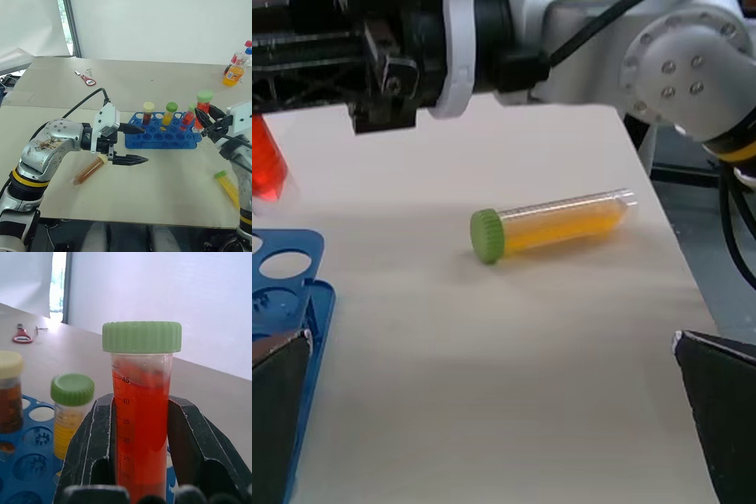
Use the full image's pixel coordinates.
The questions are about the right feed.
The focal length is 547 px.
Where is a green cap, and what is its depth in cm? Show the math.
Pixel: (487, 236)
Edges: (487, 208), (487, 262)
Span in pixels = 262 - 208 = 54 px
True span ≈ 3.6 cm
Depth = focal length * true span / span in pixels = 547 * 3.6 / 54 = 36.5 cm
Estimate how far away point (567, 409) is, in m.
0.275
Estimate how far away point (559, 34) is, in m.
0.218
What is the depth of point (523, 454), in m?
0.255
